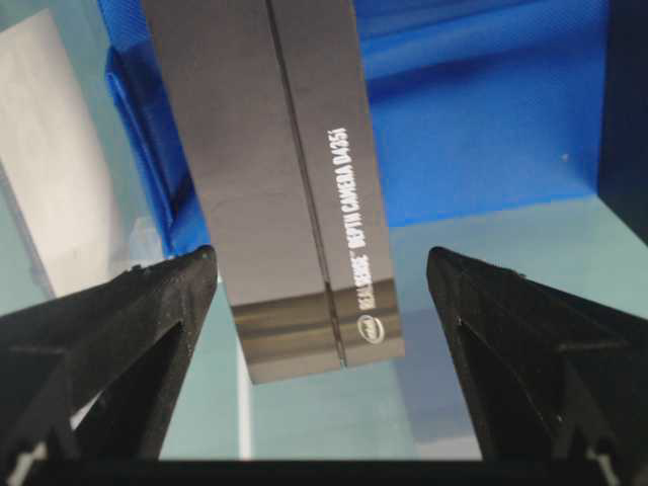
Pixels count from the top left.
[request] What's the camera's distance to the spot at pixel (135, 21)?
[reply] Around 234 millimetres
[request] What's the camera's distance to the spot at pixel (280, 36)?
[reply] Around 165 millimetres
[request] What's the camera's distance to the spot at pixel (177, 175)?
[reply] Around 274 millimetres
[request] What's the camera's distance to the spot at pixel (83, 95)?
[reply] Around 205 millimetres
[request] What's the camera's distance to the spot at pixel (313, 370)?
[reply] Around 216 millimetres
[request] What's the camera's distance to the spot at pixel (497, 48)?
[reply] Around 259 millimetres
